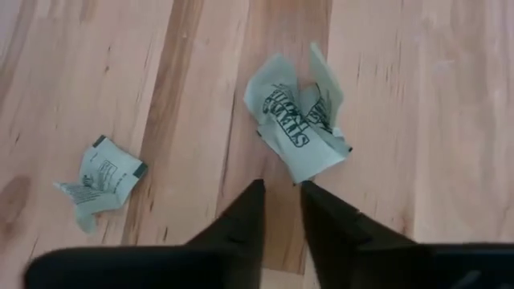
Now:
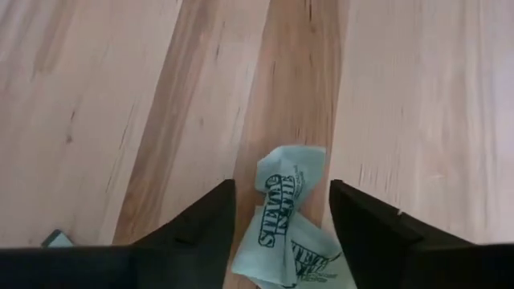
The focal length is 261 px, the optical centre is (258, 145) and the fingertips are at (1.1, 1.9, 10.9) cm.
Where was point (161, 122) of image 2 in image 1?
[174, 45]
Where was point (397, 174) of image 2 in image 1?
[399, 63]
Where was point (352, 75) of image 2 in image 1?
out of view
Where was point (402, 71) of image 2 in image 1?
out of view
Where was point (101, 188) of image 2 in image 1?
[131, 102]
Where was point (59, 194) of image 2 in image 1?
[102, 109]
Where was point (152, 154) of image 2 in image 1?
[169, 71]
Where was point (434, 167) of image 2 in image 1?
[442, 53]
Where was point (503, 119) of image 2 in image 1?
out of view
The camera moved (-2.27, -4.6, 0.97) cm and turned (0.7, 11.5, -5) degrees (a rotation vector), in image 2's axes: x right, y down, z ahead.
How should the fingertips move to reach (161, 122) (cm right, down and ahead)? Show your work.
Match in image 1: (174, 45)
Lens distortion: small
Without the rotation = (174, 45) rotated by (-0.7, -11.5, 5) degrees = (122, 30)
Shift in y = 30 − 122 = -92 px
Pixels from centre = 30 − 145 = -115 px
Depth = (focal length × move down − pixels from centre × move ahead) / shift = (261 × (-4.6) − (-115) × 0.97) / (-92) = (-1200.6 − (-111.55)) / (-92) = -1089.05 / (-92) = 11.8 cm
Right of the camera = (x − centre x) × depth / focal length = (161 − 258) × 11.8 / 261 = -4.4 cm
Down from the camera = (y − centre y) × depth / focal length = (122 − 145) × 11.8 / 261 = -1.0 cm
Offset = (right, down, depth) − fingertips = (-4.4, -1.0, 11.8) − (1.1, 1.9, 10.9) = (-5.5, -2.9, 0.9) cm
Would the fingertips close on that exact spot? no
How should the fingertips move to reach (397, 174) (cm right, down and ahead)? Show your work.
Match in image 1: (399, 63)
Lens distortion: small
Without the rotation = (399, 63) rotated by (-0.7, -11.5, 5) degrees = (343, 82)
Shift in y = 82 − 174 = -92 px
Pixels from centre = 82 − 145 = -63 px
Depth = (focal length × move down − pixels from centre × move ahead) / shift = (261 × (-4.6) − (-63) × 0.97) / (-92) = (-1200.6 − (-61.11)) / (-92) = -1139.49 / (-92) = 12.4 cm
Right of the camera = (x − centre x) × depth / focal length = (397 − 258) × 12.4 / 261 = 6.6 cm
Down from the camera = (y − centre y) × depth / focal length = (174 − 145) × 12.4 / 261 = 1.4 cm
Offset = (right, down, depth) − fingertips = (6.6, 1.4, 12.4) − (1.1, 1.9, 10.9) = (5.5, -0.5, 1.5) cm
Would the fingertips close on that exact spot? no
